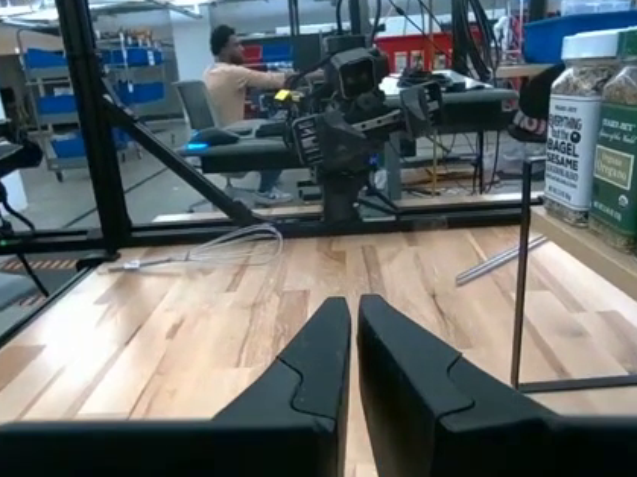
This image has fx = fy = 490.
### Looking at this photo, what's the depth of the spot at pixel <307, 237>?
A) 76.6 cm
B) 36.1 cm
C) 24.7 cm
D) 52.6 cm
A)

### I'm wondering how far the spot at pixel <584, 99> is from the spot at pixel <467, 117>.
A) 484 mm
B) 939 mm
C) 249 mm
B)

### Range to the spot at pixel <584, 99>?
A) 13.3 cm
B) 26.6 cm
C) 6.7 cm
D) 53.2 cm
B)

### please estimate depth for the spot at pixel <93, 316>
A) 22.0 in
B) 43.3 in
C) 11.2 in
A)

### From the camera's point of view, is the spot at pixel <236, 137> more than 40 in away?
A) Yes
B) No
A)

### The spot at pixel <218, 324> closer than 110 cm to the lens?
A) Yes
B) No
A)

